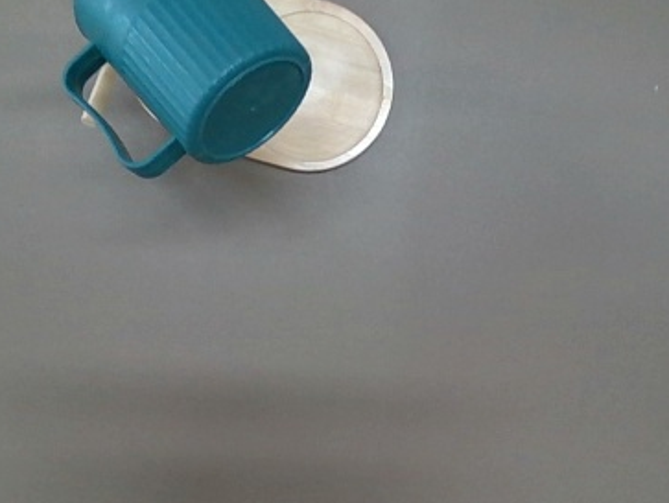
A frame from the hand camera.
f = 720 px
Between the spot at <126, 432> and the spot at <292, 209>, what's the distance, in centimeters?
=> Somewhere around 24.0 cm.
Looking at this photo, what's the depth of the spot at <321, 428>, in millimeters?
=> Estimated at 615 mm.
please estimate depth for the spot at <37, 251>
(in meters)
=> I'd estimate 0.592 m.
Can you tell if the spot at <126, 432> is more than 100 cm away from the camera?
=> Nope.
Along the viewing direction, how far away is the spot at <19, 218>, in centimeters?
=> Roughly 59.0 cm from the viewpoint.
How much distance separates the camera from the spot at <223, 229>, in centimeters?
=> The spot at <223, 229> sits about 60.3 cm away.
